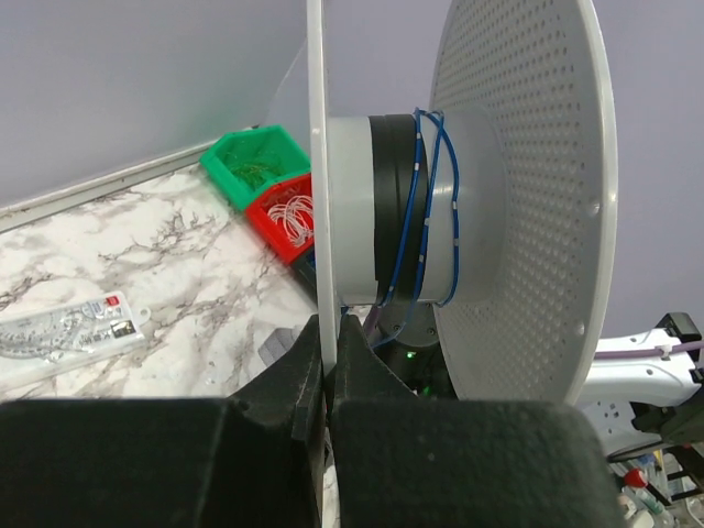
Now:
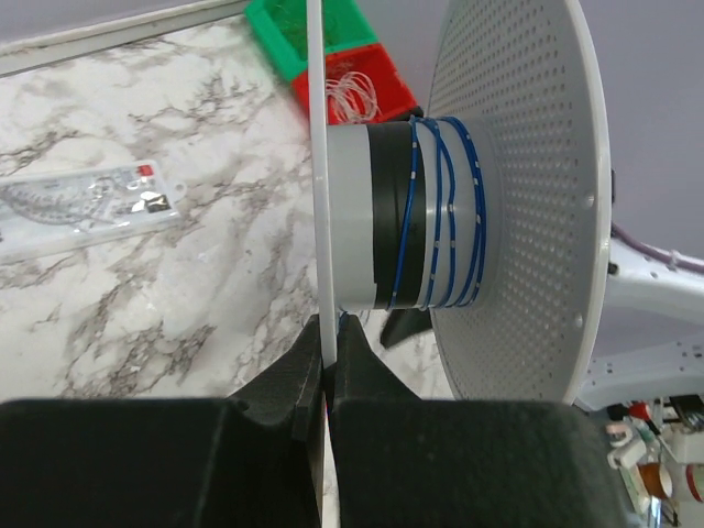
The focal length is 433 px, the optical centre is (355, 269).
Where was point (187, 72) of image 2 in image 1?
[151, 214]
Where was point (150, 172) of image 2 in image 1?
[116, 301]
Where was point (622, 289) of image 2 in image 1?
hidden
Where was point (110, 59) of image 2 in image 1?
[83, 212]
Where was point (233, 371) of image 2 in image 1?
hidden
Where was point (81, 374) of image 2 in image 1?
hidden
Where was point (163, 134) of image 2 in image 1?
[129, 268]
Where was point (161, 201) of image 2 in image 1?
[126, 326]
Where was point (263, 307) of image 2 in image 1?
hidden
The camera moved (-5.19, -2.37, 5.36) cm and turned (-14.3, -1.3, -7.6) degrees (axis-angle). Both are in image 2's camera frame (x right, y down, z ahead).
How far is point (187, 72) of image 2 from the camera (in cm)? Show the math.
Same point in image 1: (151, 214)
Lens distortion: small
With the camera's turn undone = (151, 214) rotated by (14.3, 1.3, 7.6) degrees = (165, 71)
Shift in x = 165 − 187 = -22 px
Pixels from centre = 165 − 355 = -190 px
Depth = (focal length × move right − pixels from centre × move ahead) ÷ shift = (433 × (-5.19) − (-190) × 5.36) ÷ (-22) = (-2247.27 − (-1018.4)) ÷ (-22) = -1228.87 ÷ (-22) = 55.9 cm
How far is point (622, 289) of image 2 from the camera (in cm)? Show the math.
Same point in image 1: hidden, so can't triangulate
Estimated depth ≈ 41.3 cm
